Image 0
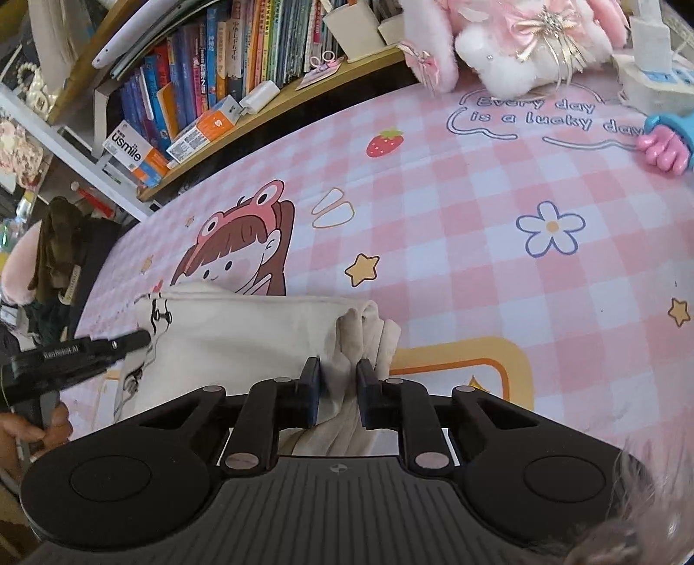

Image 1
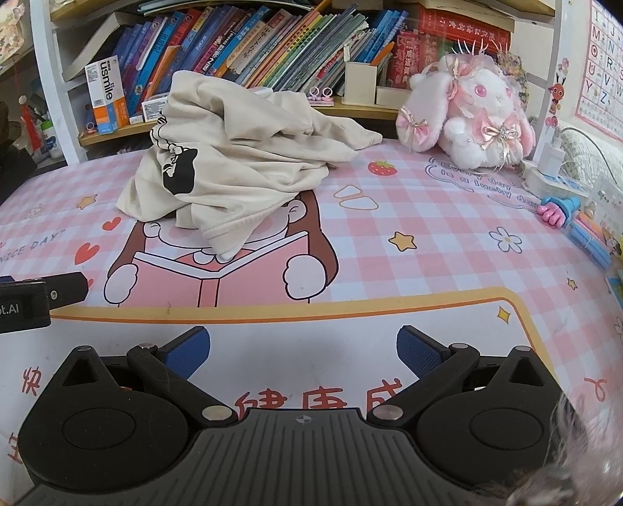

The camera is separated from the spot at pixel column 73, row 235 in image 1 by 26.7 cm.
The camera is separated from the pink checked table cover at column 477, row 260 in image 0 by 17.5 cm.
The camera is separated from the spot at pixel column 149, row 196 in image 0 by 57.5 cm.
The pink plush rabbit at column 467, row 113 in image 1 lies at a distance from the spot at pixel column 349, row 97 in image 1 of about 19.5 cm.
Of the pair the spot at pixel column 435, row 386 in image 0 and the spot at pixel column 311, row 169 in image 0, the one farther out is the spot at pixel column 311, row 169 in image 0.
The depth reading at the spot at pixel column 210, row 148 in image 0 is 46.2 cm.
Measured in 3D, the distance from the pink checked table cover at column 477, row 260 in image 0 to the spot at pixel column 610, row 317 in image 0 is 8.5 cm.
